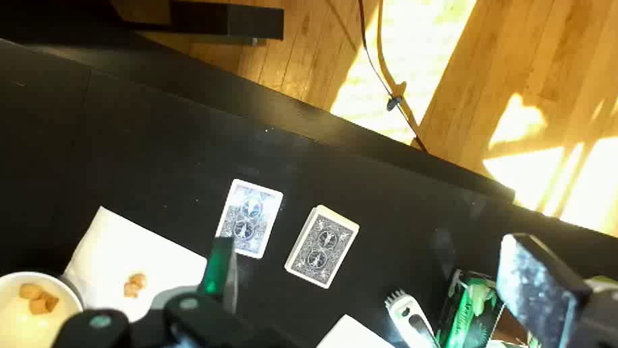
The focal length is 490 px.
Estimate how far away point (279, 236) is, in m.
0.631
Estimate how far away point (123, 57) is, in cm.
87.9
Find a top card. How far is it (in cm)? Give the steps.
Position in the image: (252, 203)
Opposite edges: (222, 210), (272, 227)
Span in the image = √((272 − 222)² + (227 − 210)²) = 53 px
Physical span ≈ 6.6 cm
Depth = focal length × physical span / span in the image = 490 × 6.6 / 53 = 61.0 cm
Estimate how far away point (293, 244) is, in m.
0.637
